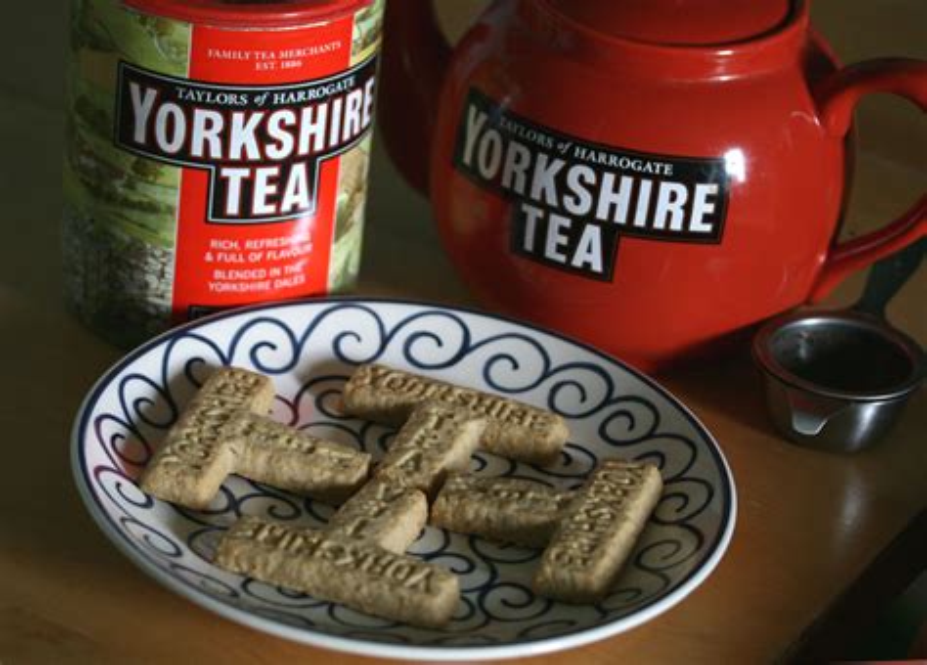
Estimate the camera's range to point (294, 231). The camera is 945 millimeters from point (294, 231).
Any idea how far the red label on tin at pixel (253, 157) is from the shortbread biscuit at pixel (341, 572)? Roughly 164 millimeters.
Along the viewing direction, how far away is the shortbread biscuit at pixel (341, 572)? It's 831 millimeters away.
depth from camera for the red label on tin at pixel (253, 157) Roughly 918 millimeters from the viewpoint.
Checking: how far is point (169, 194) from my camera right now? 919 millimeters, roughly.
From this vantage point, how far off is point (462, 147)? 960 millimeters from the camera.
What's the depth of point (554, 8) in this frame? Around 926 millimeters.
